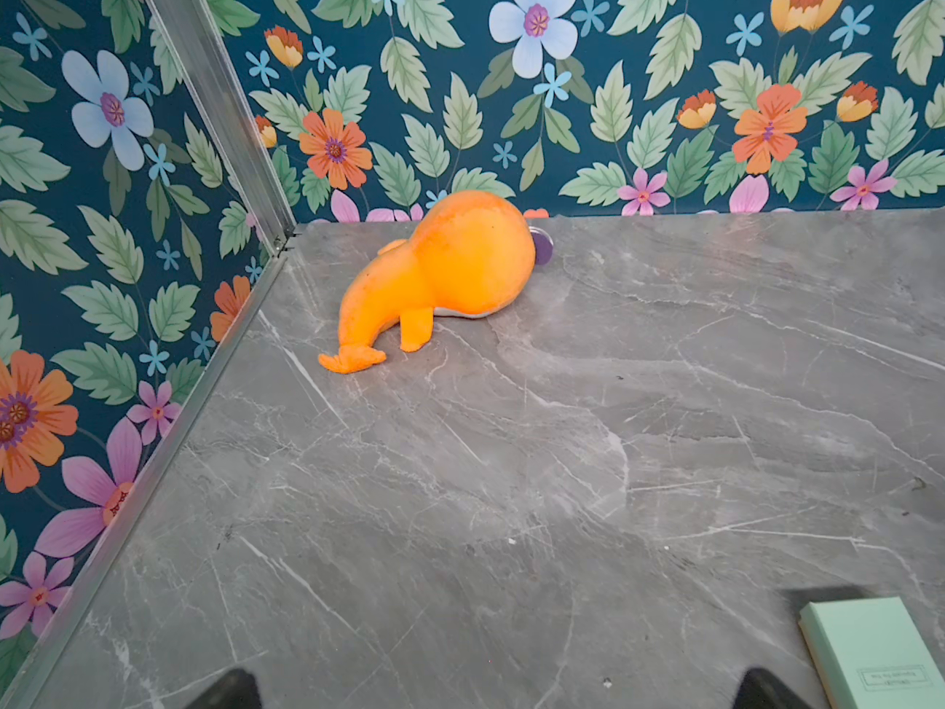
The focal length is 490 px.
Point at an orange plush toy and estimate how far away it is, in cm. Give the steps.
Position in the image: (441, 278)
Edge pixels: (339, 320), (528, 226)
Apparent span = √((528 − 339)² + (320 − 226)²) = 211 px
Real span ≈ 19.2 cm
Distance from the camera = focal length × real span ÷ apparent span = 490 × 19.2 ÷ 211 = 44.6 cm
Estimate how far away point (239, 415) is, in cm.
44.2
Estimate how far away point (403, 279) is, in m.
0.45
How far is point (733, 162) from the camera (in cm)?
53.7
